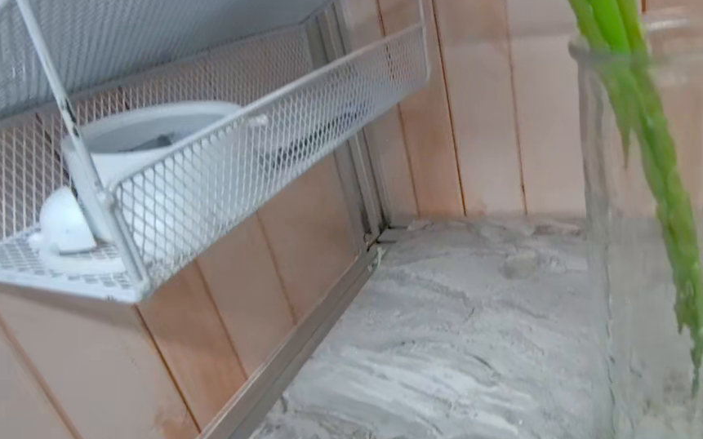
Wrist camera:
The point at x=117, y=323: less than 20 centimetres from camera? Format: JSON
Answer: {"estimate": false}
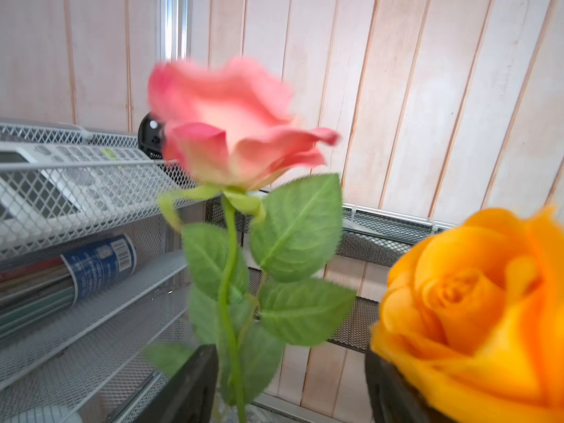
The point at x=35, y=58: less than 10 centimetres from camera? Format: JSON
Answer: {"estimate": false}
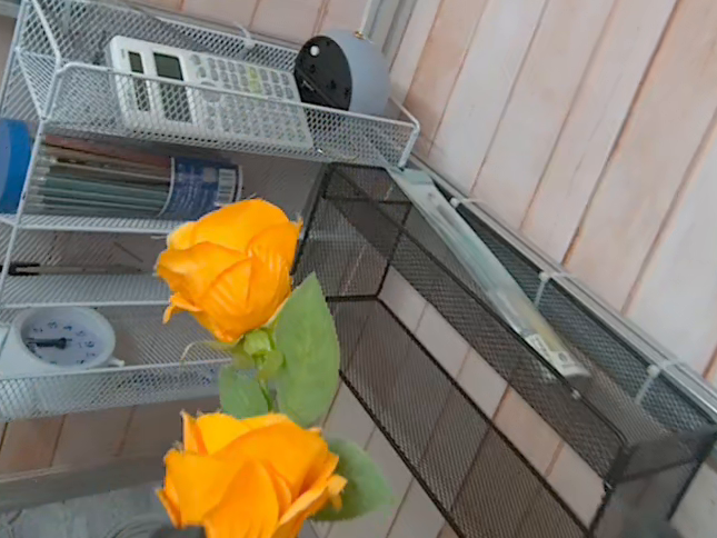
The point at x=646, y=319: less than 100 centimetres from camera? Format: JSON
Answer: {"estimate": true}
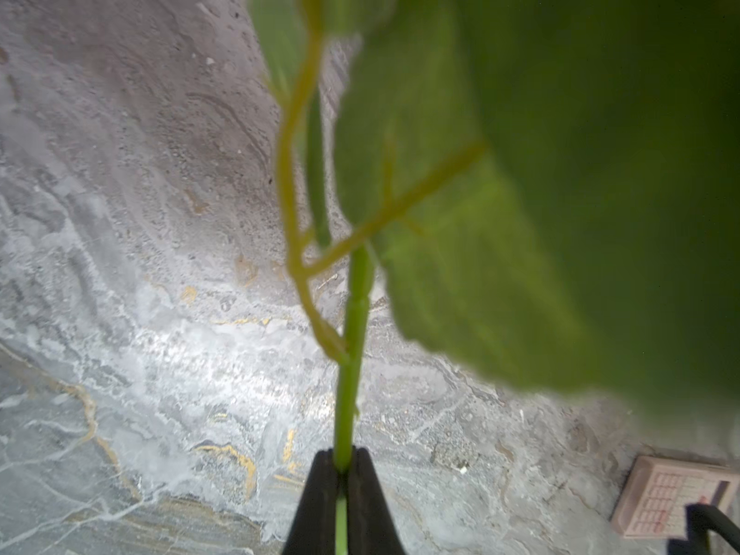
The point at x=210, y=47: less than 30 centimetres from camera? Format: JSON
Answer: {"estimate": true}
